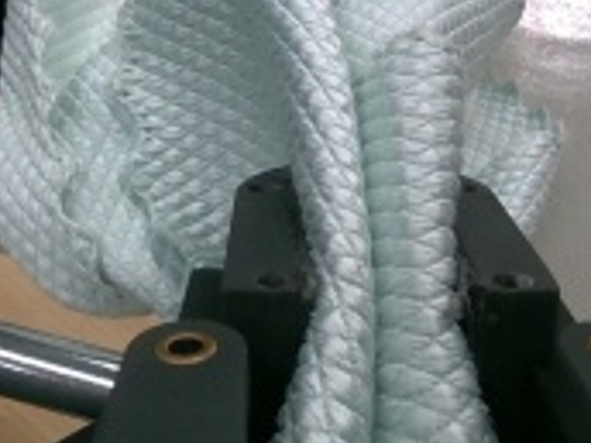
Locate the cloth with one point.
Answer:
(259,39)

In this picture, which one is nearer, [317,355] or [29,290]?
[317,355]

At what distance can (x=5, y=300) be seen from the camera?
383mm

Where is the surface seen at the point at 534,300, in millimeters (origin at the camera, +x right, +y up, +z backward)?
(24, -8, -75)

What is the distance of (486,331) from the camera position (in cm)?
7.6

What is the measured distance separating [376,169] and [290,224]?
13 millimetres

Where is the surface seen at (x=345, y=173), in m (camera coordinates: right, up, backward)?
(0.006, 0.006, -0.087)

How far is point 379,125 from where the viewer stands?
0.308 feet

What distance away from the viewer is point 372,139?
0.093 meters

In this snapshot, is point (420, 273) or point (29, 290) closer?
point (420, 273)

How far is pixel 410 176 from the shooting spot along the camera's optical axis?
0.089 meters

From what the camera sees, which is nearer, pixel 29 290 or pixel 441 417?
pixel 441 417

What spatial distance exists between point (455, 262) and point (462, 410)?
1.7 cm

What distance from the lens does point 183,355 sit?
71 mm

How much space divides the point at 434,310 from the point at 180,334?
27 mm

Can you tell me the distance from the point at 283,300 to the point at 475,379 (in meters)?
0.022

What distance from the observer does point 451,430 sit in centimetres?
7.4

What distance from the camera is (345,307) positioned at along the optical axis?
0.079 meters
